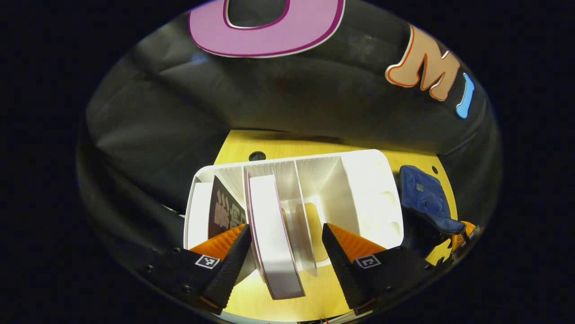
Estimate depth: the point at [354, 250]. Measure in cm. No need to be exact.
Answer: The camera is 8 centimetres from the point at [354, 250].
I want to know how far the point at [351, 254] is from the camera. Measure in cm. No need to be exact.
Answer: Close to 8 centimetres.
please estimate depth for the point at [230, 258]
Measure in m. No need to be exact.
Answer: Roughly 0.07 metres from the viewpoint.
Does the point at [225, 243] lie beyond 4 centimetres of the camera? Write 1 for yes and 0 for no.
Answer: 1
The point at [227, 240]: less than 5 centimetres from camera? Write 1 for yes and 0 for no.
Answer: 0
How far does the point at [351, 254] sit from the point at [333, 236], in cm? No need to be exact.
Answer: Best guess: 4 centimetres.
